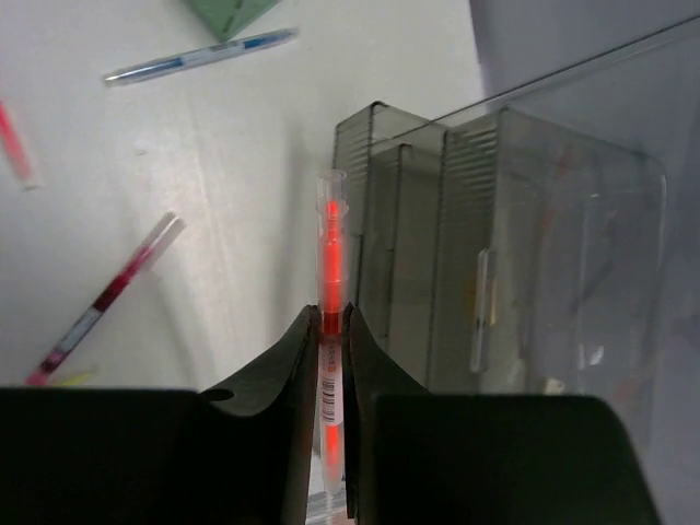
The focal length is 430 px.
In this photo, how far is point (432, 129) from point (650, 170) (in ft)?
0.582

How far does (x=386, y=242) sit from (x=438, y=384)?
11.9cm

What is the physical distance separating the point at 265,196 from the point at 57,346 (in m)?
0.177

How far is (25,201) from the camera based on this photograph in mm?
268

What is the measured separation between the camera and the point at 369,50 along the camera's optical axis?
38.7 centimetres

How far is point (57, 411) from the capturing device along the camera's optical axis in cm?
3.3

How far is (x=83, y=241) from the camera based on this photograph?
28.4 centimetres

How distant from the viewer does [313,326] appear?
4.85 inches

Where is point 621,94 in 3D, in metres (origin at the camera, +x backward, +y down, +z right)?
(-0.360, -0.148, 0.230)

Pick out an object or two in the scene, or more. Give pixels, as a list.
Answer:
- red pen (329, 246)
- clear plastic drawer box (525, 242)

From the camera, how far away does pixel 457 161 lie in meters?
0.279

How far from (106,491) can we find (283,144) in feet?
1.128

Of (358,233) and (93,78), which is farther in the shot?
(358,233)

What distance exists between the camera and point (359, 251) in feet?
1.215

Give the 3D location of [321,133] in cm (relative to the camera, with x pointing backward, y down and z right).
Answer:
(-36.6, -11.5, -2.5)

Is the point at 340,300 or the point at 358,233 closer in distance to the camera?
the point at 340,300

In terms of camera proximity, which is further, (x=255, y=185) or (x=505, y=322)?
(x=505, y=322)

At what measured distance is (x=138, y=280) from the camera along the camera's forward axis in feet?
0.986
